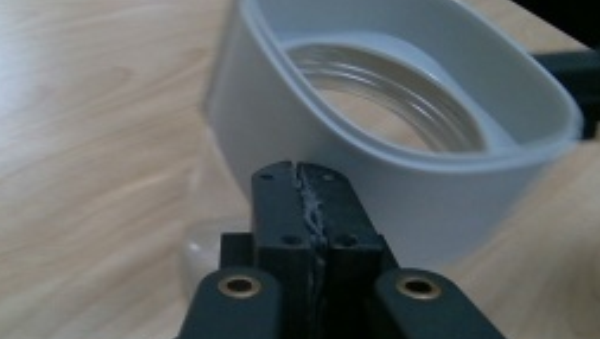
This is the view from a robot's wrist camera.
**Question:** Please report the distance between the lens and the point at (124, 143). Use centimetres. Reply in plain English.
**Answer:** Depth: 21.9 centimetres.

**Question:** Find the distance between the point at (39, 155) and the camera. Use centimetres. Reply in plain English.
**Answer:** It's 19.9 centimetres away.

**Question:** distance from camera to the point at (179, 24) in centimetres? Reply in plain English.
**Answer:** Roughly 30.2 centimetres.

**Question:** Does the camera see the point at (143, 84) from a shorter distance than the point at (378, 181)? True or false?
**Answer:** false

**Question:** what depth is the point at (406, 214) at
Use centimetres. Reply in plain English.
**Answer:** Maybe 10.3 centimetres.

